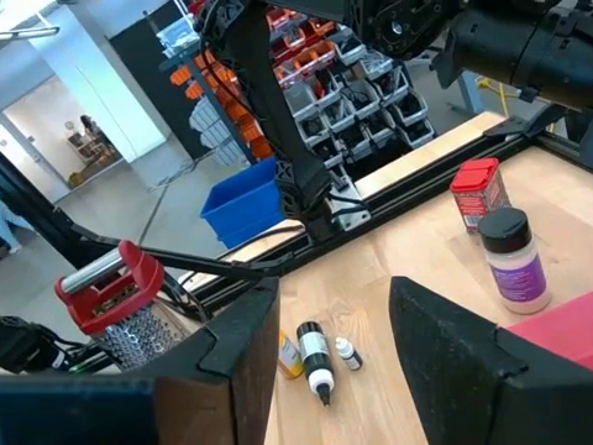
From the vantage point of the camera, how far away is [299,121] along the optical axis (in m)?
2.201

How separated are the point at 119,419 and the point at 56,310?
3971 mm

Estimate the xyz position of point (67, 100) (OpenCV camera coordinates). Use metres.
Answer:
(-2.751, -1.459, 4.751)

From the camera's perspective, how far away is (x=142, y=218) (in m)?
4.141

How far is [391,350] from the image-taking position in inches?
18.45

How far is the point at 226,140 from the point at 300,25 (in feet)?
3.149

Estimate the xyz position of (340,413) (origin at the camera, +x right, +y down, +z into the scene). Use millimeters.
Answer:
(48, 210, 436)

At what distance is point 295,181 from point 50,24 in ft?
16.938

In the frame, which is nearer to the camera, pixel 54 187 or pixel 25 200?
pixel 25 200

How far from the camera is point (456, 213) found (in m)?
0.601

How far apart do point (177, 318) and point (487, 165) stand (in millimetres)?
448

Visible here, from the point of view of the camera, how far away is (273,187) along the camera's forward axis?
2280 millimetres

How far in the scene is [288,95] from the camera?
2.192m

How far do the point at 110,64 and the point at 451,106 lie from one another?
389.9cm

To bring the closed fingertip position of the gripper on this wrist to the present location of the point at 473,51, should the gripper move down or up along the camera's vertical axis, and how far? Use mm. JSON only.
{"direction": "up", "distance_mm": 144}

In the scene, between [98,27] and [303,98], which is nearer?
[303,98]

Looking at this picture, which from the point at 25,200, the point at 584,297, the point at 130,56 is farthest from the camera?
the point at 130,56

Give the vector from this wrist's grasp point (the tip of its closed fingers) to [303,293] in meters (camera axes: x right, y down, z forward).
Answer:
(0.001, 0.094, 0.527)

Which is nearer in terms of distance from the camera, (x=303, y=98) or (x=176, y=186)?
(x=303, y=98)

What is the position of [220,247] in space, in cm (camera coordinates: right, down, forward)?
(-51.3, 17.1, 269.9)

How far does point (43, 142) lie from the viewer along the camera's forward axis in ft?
16.023

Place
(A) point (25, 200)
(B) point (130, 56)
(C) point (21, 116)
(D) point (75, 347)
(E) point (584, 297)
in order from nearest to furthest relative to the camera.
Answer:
(E) point (584, 297), (A) point (25, 200), (D) point (75, 347), (B) point (130, 56), (C) point (21, 116)

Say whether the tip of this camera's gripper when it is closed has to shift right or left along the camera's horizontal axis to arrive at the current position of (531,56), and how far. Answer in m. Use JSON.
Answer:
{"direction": "right", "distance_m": 0.151}

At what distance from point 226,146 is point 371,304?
7.808ft

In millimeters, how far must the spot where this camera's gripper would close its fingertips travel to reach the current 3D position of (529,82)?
262

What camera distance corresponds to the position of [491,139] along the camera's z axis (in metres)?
0.672

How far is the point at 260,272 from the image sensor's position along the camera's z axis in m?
0.693
